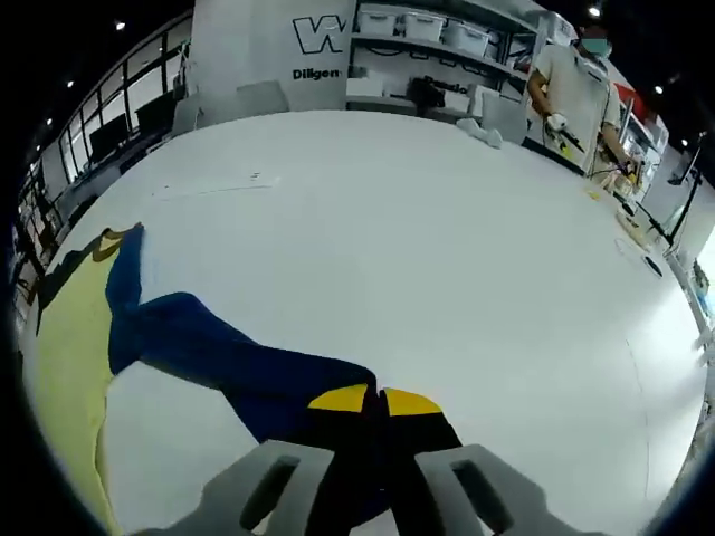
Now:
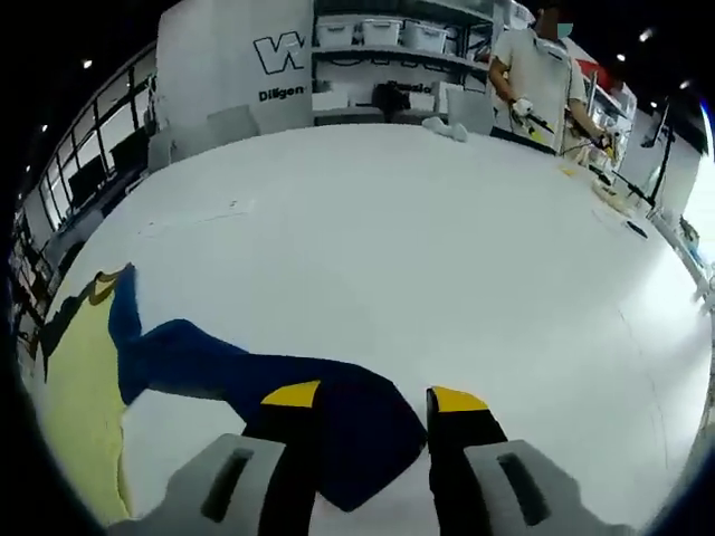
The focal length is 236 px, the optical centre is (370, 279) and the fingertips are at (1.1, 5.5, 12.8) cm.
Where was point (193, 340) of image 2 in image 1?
[197, 319]
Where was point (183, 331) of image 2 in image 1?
[187, 306]
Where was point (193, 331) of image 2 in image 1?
[198, 308]
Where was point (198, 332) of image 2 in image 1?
[203, 310]
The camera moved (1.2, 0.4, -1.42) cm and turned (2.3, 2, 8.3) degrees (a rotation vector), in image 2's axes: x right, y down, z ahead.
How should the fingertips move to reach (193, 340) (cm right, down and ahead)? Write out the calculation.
Same point in image 1: (197, 319)
Lens distortion: too large to triangulate
Depth ~ 14.1 cm
Right of the camera ~ -13.8 cm
Down from the camera ~ 4.8 cm
From the fingertips = (right, down, depth) - fingertips = (-13.8, 4.8, 14.1) - (1.1, 5.5, 12.8) = (-14.9, -0.7, 1.3) cm
Is that point where the fingertips would close? no
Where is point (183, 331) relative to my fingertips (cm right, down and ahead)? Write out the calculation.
Same point in image 1: (187, 306)
Lens distortion: too large to triangulate
Depth ~ 14.9 cm
Right of the camera ~ -15.8 cm
Down from the camera ~ 4.4 cm
From the fingertips = (right, down, depth) - fingertips = (-15.8, 4.4, 14.9) - (1.1, 5.5, 12.8) = (-16.9, -1.1, 2.1) cm
Is that point where the fingertips would close? no
